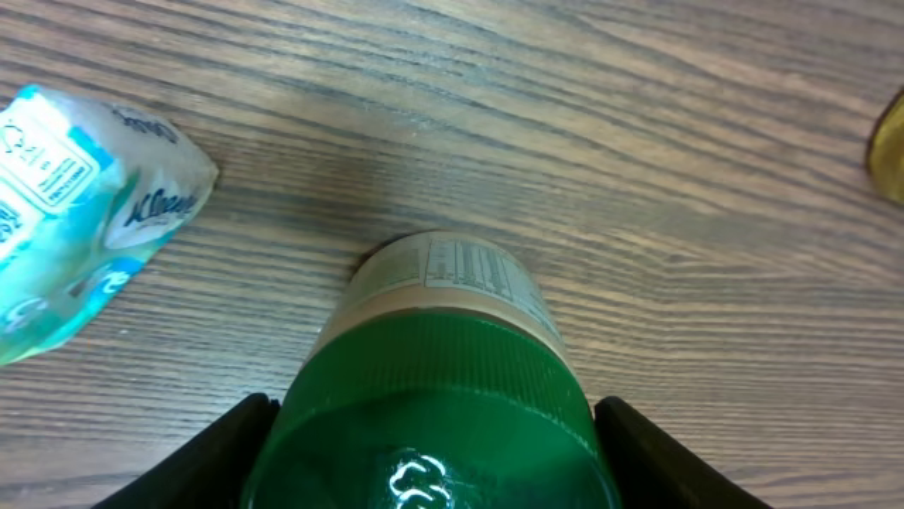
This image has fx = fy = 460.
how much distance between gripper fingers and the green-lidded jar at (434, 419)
1.0in.
